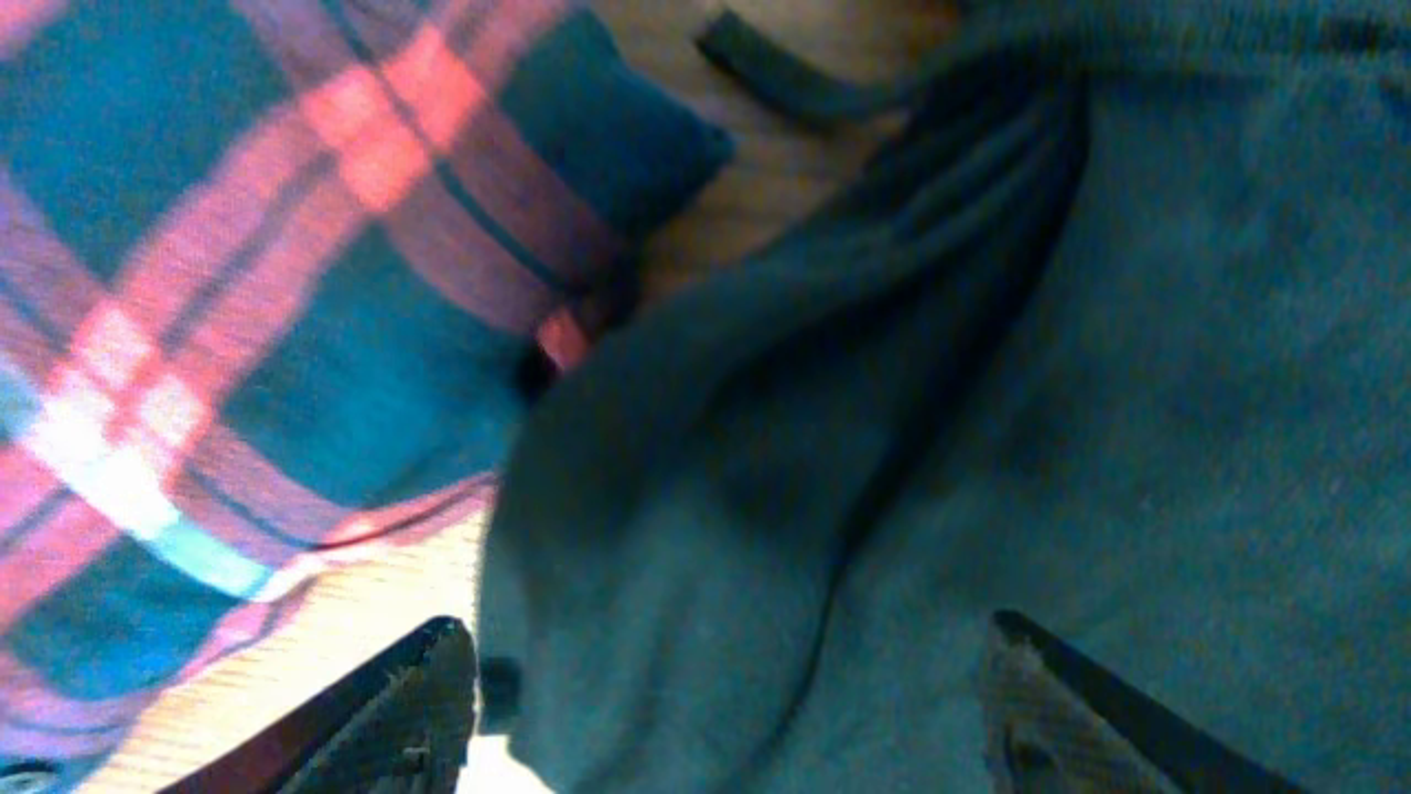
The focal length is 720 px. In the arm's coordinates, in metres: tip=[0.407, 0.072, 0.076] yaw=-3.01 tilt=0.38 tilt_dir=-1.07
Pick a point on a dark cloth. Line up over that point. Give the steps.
Dark cloth: at (993, 398)
Where the gripper would land: (728, 577)
Error right in the picture ~ 0.043 m
Error up in the picture ~ 0.033 m
Picture right, in the arm's axes = (cos(yaw), sin(yaw)) = (cos(-3.01), sin(-3.01)) = (-0.991, -0.131)
Picture up, in the arm's axes = (-sin(yaw), cos(yaw)) = (0.131, -0.991)
Move = error right * picture right + error up * picture up = 0.043 * (-0.991, -0.131) + 0.033 * (0.131, -0.991) = (-0.038, -0.038) m
New position = tip + move = (0.407, 0.072) + (-0.038, -0.038) = (0.369, 0.034) m
Length of the move = sqrt((-0.038)**2 + (-0.038)**2) = 0.054 m
Lined up before moving (within 0.02 m)? 0.054 >= 0.02, so no
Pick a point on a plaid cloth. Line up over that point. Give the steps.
Plaid cloth: at (245, 331)
Where the gripper would land: (728, 577)
Error right in the picture ~ -0.090 m
Error up in the picture ~ 0.041 m
Picture right, in the arm's axes = (cos(yaw), sin(yaw)) = (cos(-3.01), sin(-3.01)) = (-0.991, -0.131)
Picture up, in the arm's axes = (-sin(yaw), cos(yaw)) = (0.131, -0.991)
Move = error right * picture right + error up * picture up = -0.090 * (-0.991, -0.131) + 0.041 * (0.131, -0.991) = (0.095, -0.029) m
New position = tip + move = (0.407, 0.072) + (0.095, -0.029) = (0.502, 0.043) m
Length of the move = sqrt(0.095**2 + (-0.029)**2) = 0.099 m
Lined up before moving (within 0.02 m)? 0.099 >= 0.02, so no
